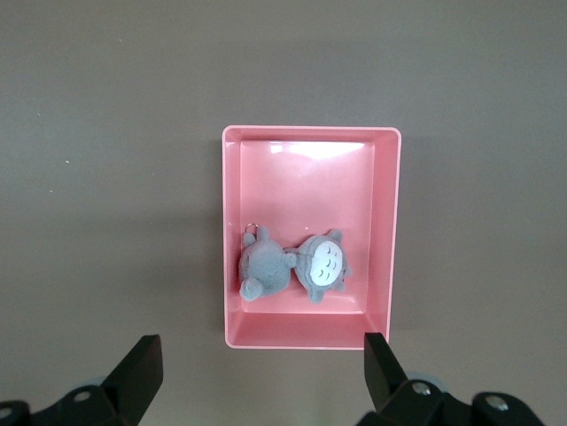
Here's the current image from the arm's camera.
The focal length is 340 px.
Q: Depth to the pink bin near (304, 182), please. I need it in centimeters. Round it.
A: 56cm
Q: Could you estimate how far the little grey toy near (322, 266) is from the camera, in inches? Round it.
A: 20in
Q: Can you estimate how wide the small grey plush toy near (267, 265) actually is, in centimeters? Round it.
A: 8cm
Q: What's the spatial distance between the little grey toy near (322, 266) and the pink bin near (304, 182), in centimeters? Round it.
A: 14cm
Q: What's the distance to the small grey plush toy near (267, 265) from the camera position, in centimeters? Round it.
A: 52cm
